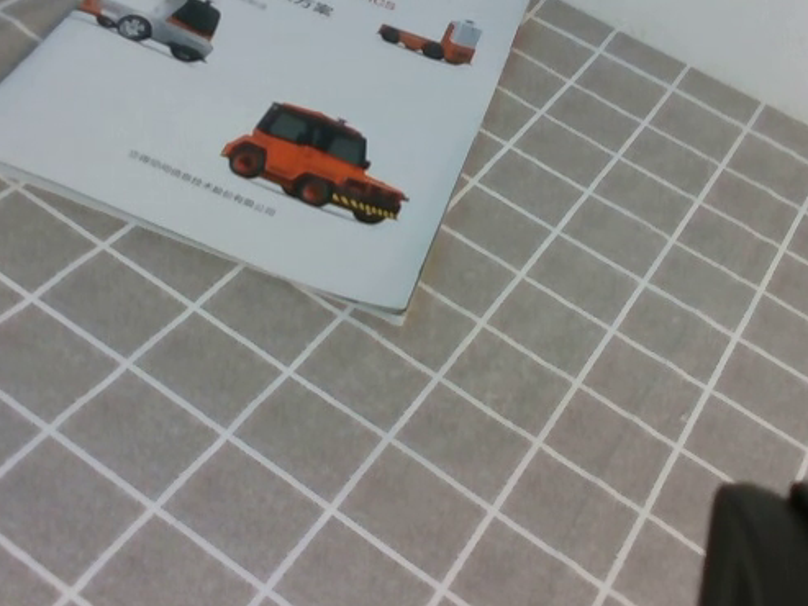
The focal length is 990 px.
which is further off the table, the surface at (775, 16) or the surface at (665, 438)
The surface at (775, 16)

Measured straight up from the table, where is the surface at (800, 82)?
0.019 meters

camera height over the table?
0.320 meters

